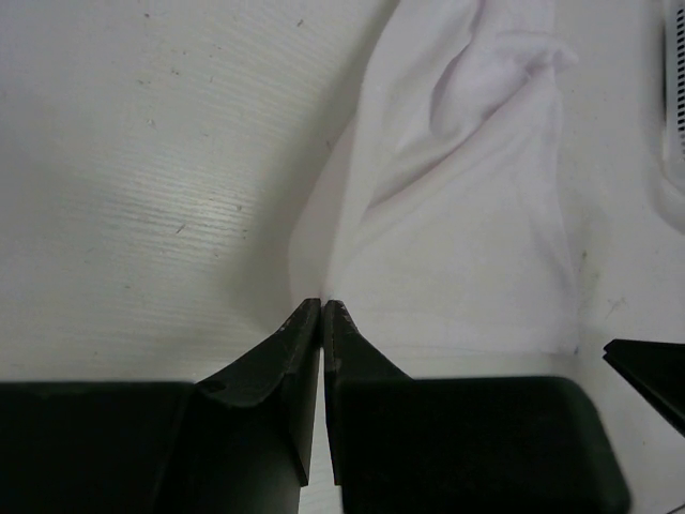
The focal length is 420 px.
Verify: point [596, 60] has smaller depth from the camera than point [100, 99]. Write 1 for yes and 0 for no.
0
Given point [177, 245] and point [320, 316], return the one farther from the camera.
point [177, 245]
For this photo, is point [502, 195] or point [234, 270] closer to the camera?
point [234, 270]
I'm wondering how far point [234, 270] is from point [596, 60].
~46.1 cm
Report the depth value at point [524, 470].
~2.9 cm
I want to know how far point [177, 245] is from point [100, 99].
~6.4 cm
